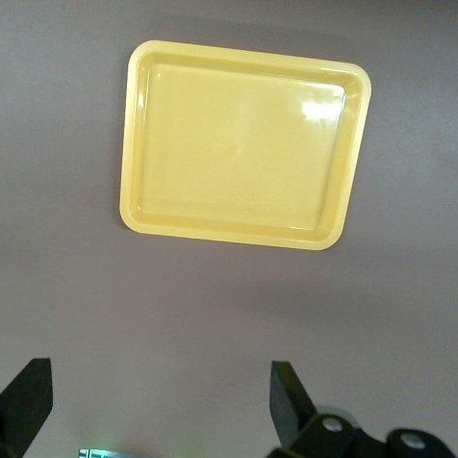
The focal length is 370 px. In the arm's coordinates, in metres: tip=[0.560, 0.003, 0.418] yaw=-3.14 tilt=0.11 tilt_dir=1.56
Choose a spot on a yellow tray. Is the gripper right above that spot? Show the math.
Yellow tray: at (242, 139)
Spot straight below the gripper: (179, 209)
Gap right in the image ≈ 0.095 m
Gap up in the image ≈ 0.105 m
Image right, in the arm's axes = (cos(yaw), sin(yaw)) = (cos(-3.14), sin(-3.14)) = (-1.000, -0.002)
Image up, in the arm's axes = (-sin(yaw), cos(yaw)) = (0.002, -1.000)
Move = gap right × image right + gap up × image up = 0.095 × (-1.000, -0.002) + 0.105 × (0.002, -1.000) = (-0.095, -0.105) m
New position = tip + move = (0.560, 0.003) + (-0.095, -0.105) = (0.465, -0.102) m
Length of the move = √((-0.095)² + (-0.105)²) = 0.142 m
Lined up (within 0.02 m)? 0.142 ≥ 0.02, so no
